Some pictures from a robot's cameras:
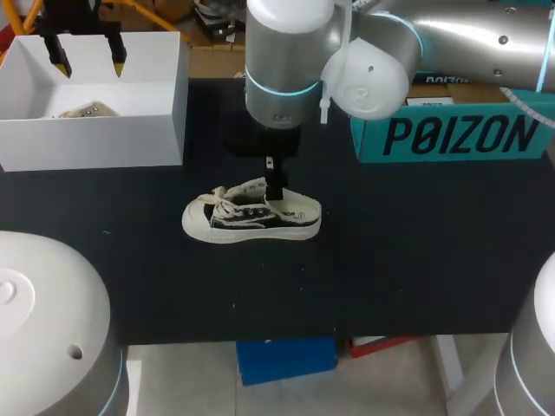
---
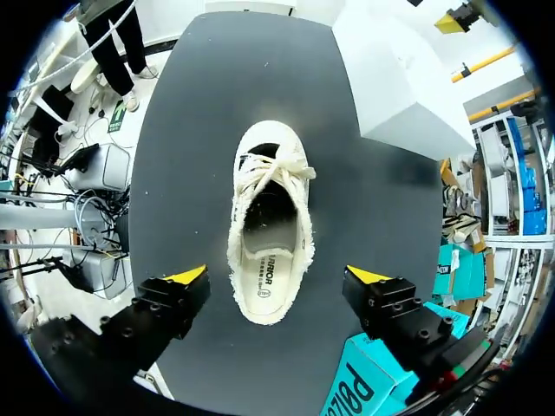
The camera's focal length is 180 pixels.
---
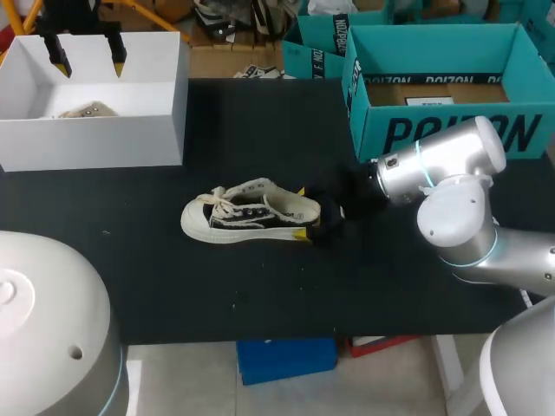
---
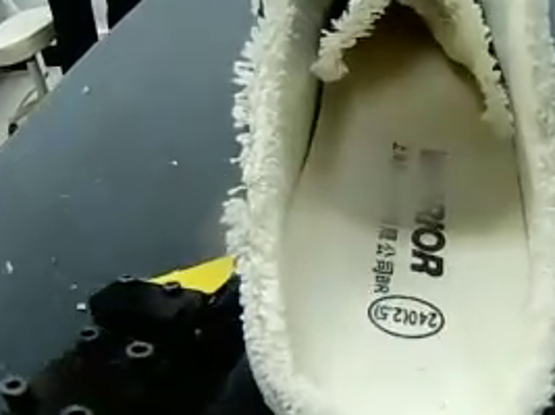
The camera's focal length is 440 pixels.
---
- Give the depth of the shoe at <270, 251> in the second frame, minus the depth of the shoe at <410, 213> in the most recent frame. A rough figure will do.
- 0.06 m
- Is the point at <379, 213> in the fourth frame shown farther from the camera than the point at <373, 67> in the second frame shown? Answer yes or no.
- no
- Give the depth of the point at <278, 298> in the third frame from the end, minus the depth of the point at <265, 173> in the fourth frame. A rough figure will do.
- 0.12 m
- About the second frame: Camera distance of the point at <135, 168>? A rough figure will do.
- 0.22 m
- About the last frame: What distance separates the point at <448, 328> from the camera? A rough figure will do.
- 0.09 m
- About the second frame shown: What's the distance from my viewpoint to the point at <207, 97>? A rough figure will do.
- 0.24 m
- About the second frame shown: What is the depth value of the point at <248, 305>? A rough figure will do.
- 0.20 m
